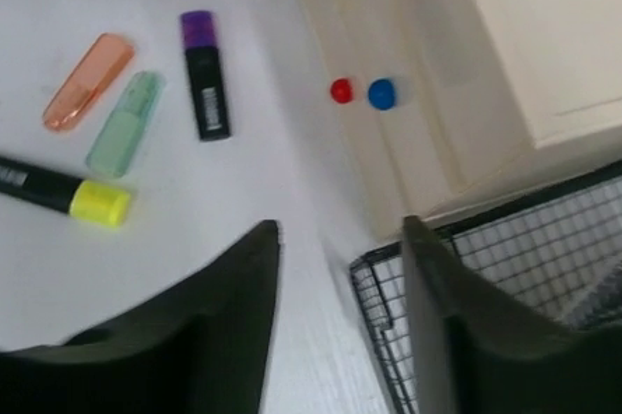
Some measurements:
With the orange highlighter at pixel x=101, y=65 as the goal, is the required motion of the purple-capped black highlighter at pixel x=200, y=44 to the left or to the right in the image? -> Left.
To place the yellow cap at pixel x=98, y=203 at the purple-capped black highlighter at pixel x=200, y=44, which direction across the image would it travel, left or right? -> Right.
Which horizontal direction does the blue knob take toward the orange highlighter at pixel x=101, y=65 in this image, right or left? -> Left.
